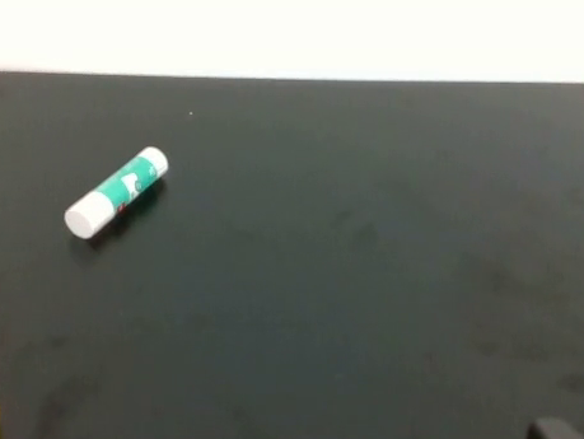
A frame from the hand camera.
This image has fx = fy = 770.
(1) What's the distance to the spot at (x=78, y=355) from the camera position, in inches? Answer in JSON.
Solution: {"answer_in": 14.1}
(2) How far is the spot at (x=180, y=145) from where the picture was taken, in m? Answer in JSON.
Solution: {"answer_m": 0.511}
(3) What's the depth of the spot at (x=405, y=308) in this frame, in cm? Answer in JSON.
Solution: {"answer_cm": 40.5}
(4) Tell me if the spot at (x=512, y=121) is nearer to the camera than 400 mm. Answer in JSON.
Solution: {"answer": false}
